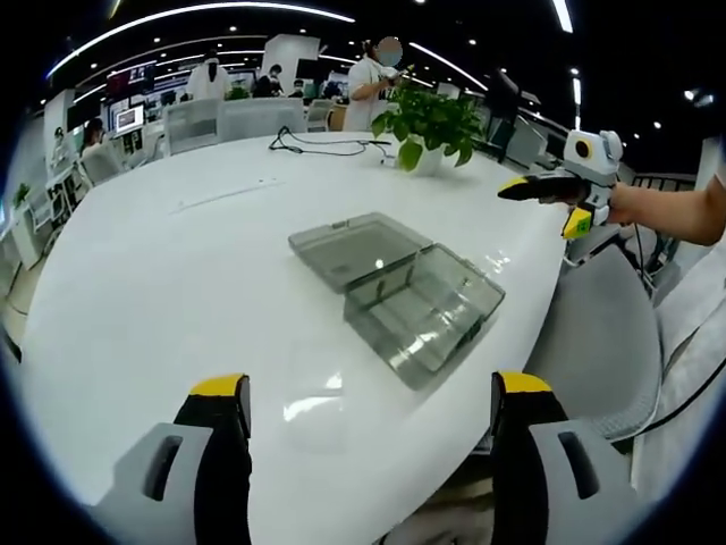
**Question:** What depth would a depth sensor at the camera report for the surface at (421, 72) in centimeters?
**Answer:** ~399.5 cm.

**Question:** Does the camera see the surface at (212, 211) at a greater distance than the surface at (186, 388)?
**Answer:** Yes.

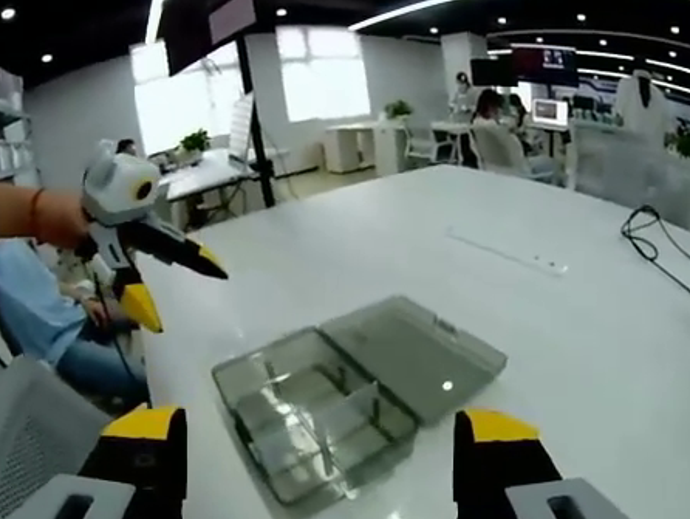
**Question:** What depth would a depth sensor at the camera report for the surface at (308, 37) in centimeters?
**Answer:** ~468.3 cm.

**Question:** Does the camera see the surface at (498, 347) at a greater distance than the surface at (269, 295)?
**Answer:** No.

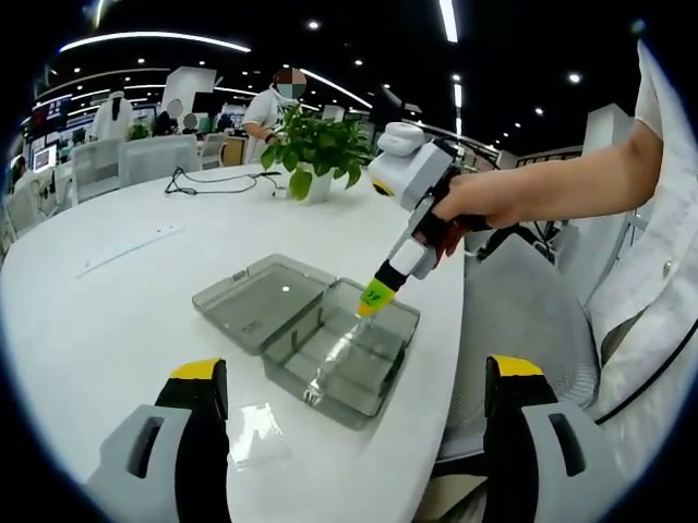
**Question:** What depth would a depth sensor at the camera report for the surface at (273, 345) in centimeters?
**Answer:** ~19.8 cm.

**Question:** Does the camera see the surface at (378, 251) at a greater distance than the surface at (449, 392)?
**Answer:** Yes.

